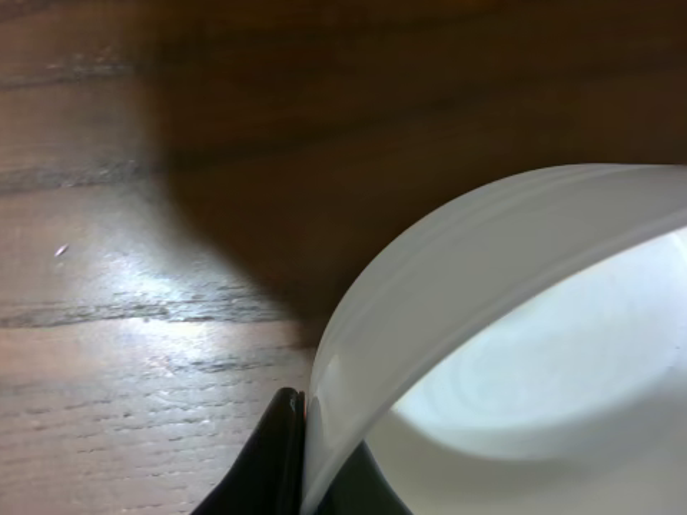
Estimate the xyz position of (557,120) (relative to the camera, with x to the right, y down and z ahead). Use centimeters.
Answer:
(4.1, -2.6, 9.3)

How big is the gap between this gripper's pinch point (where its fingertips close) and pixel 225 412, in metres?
0.029

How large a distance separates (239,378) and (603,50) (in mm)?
101

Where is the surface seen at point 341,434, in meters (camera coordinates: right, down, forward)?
(0.000, 0.027, 0.071)

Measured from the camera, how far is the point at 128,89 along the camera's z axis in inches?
3.04

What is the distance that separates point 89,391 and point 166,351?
0.074 feet

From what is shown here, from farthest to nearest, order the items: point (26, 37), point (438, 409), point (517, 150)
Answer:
1. point (438, 409)
2. point (517, 150)
3. point (26, 37)

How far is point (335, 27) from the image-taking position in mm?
79

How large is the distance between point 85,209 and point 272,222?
0.119ft

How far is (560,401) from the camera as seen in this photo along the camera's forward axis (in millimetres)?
123

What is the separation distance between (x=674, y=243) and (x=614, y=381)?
0.125ft

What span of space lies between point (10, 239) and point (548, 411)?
0.132 meters

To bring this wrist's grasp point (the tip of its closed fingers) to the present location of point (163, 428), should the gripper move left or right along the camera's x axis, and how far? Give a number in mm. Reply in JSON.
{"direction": "left", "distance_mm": 37}

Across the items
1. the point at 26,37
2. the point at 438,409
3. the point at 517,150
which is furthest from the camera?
the point at 438,409

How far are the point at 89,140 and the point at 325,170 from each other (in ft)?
0.143

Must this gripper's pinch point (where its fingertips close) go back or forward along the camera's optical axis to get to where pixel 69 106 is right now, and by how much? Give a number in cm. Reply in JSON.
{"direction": "back", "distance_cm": 1.8}

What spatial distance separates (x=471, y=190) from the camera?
9.7 cm

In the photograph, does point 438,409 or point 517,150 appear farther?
point 438,409

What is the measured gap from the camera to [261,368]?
0.359ft

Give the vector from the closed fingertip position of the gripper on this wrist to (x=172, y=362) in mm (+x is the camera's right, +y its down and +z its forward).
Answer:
(-31, -10, 10)

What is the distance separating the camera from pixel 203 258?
0.094 meters

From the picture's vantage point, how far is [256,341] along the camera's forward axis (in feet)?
0.347

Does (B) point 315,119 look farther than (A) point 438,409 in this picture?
No

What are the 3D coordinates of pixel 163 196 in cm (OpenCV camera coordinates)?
(-3.5, -1.2, 8.7)

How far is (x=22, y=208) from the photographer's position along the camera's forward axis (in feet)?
0.273

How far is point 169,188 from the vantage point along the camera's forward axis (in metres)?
0.086

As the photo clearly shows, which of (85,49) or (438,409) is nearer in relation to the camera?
(85,49)
